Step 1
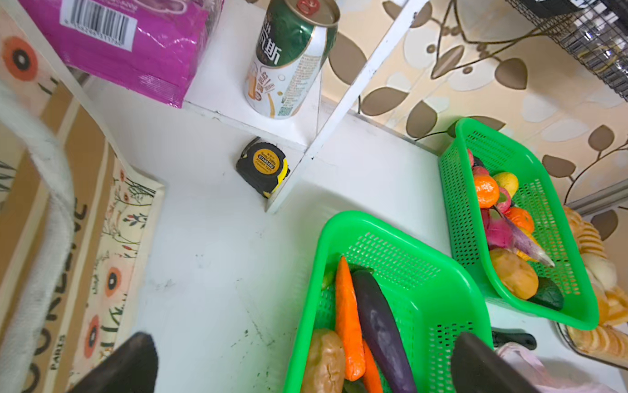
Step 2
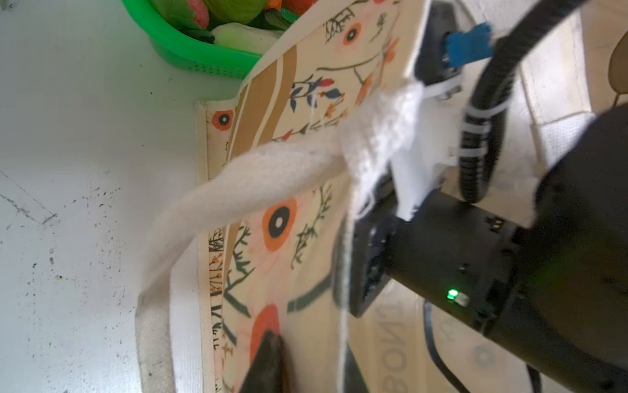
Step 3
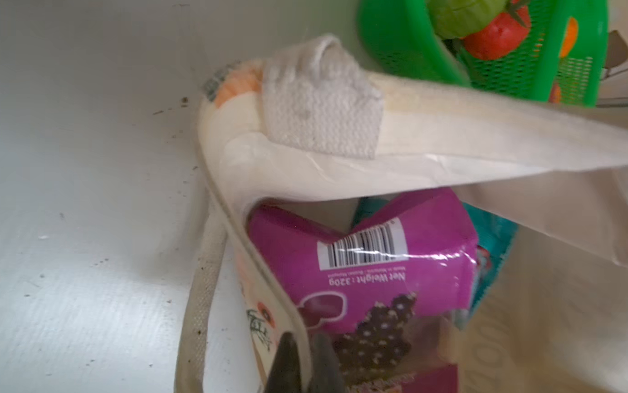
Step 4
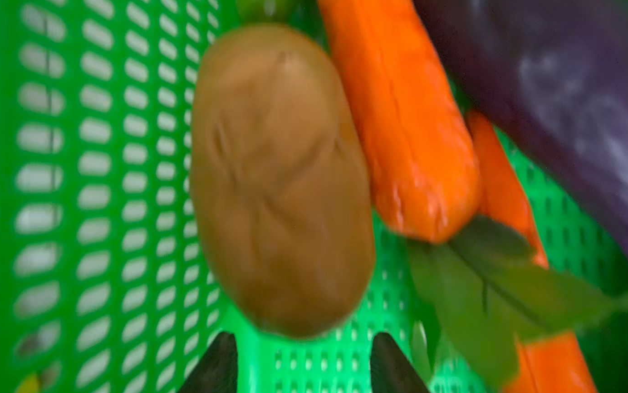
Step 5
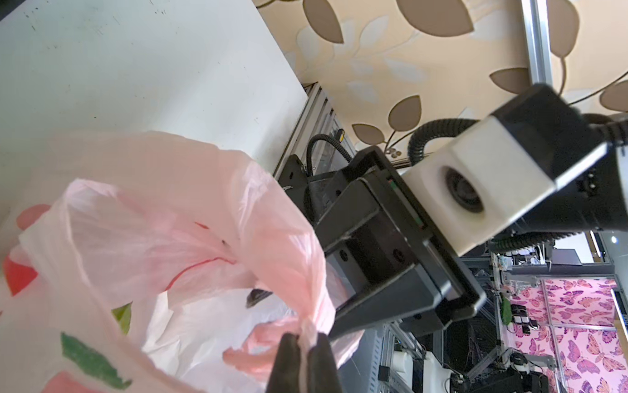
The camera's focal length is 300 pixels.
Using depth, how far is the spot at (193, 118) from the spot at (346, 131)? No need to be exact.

46 cm

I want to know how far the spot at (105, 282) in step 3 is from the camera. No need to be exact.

20 cm

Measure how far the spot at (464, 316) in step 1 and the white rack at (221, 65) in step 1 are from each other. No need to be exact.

45 cm

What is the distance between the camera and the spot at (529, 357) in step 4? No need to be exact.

10 cm

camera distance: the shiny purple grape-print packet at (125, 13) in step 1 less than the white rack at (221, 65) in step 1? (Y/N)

Y

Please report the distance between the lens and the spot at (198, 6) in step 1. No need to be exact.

25 cm

